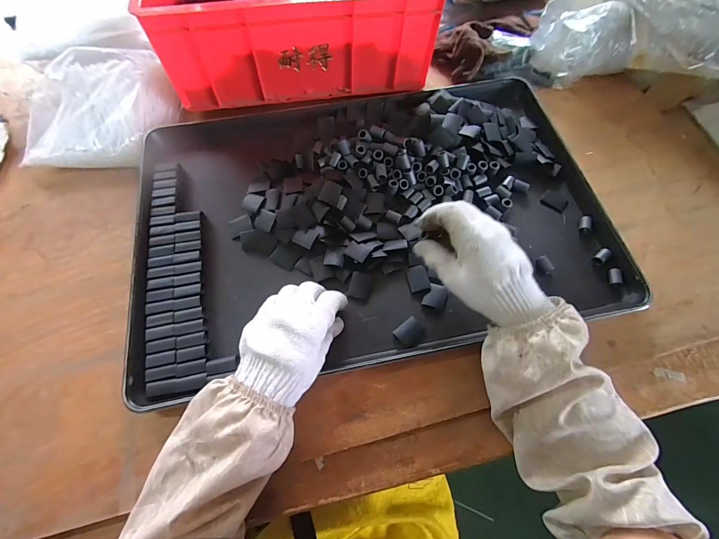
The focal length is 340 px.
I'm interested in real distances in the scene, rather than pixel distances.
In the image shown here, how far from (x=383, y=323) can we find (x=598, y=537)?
26.7 centimetres

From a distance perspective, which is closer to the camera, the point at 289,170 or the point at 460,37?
the point at 289,170

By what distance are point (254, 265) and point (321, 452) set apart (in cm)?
23.3

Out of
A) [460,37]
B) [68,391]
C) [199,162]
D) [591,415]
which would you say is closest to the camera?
[591,415]

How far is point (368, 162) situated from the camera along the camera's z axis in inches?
18.77

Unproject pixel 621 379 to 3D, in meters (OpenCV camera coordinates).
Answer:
(0.301, 0.127, 0.392)

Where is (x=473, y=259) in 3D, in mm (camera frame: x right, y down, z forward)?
(105, -10, 314)

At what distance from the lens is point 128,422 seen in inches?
13.91

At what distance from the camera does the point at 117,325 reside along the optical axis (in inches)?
16.12

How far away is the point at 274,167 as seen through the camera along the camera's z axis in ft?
1.55

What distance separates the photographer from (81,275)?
433 millimetres

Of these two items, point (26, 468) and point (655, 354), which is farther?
point (655, 354)

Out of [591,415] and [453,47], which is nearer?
[591,415]

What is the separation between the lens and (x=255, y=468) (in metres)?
0.28

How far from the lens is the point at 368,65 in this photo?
517 millimetres

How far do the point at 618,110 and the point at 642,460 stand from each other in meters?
0.53

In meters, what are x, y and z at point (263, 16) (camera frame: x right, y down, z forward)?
(-0.122, -0.324, 0.437)

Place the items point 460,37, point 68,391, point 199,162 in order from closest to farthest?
point 68,391, point 199,162, point 460,37

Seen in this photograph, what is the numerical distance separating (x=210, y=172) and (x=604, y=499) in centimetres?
56.6

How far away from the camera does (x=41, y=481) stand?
0.33m

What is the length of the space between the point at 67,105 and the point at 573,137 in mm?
757

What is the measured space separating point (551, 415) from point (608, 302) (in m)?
0.20

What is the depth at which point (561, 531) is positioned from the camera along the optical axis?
0.32 metres
